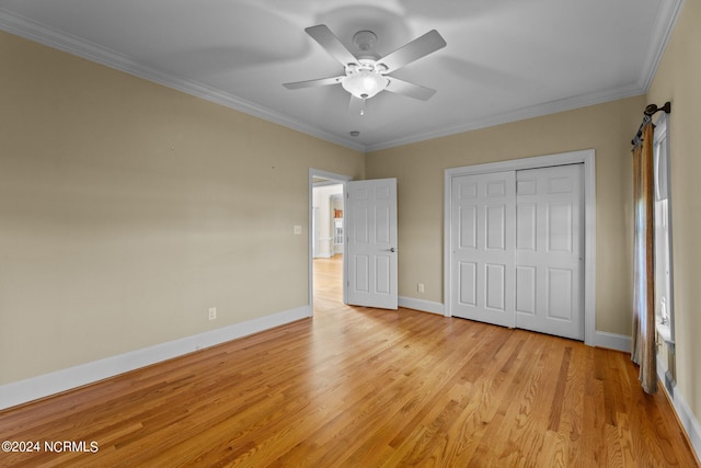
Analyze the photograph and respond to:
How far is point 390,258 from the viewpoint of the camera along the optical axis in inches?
188

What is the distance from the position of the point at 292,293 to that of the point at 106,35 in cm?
313

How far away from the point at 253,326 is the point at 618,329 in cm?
396

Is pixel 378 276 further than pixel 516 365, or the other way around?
pixel 378 276

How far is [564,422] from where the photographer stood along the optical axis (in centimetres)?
201

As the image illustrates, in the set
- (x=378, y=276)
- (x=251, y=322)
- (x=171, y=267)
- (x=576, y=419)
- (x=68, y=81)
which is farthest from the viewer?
(x=378, y=276)

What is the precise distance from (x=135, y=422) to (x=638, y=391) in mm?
3634

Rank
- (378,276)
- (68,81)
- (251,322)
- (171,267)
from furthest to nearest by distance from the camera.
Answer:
(378,276) → (251,322) → (171,267) → (68,81)

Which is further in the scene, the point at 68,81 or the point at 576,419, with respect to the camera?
the point at 68,81

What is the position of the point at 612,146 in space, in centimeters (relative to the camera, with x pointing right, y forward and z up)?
(275, 322, 92)

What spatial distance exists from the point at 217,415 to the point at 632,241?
400 cm

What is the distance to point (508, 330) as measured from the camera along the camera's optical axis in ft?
12.5

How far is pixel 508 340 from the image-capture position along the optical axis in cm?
347

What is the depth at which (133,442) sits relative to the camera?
6.02ft

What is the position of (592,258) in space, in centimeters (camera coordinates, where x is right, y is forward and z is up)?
(260, 330, -26)

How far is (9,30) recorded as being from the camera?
2.15 m

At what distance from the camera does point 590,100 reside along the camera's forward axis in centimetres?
330

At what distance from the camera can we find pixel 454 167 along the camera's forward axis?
171 inches

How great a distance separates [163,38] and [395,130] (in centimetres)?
300

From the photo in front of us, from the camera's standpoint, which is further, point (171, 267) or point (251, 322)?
point (251, 322)

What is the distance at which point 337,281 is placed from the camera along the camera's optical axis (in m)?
7.27

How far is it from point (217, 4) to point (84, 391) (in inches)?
118

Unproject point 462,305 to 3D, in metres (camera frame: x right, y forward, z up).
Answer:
(1.58, 4.32, -1.00)
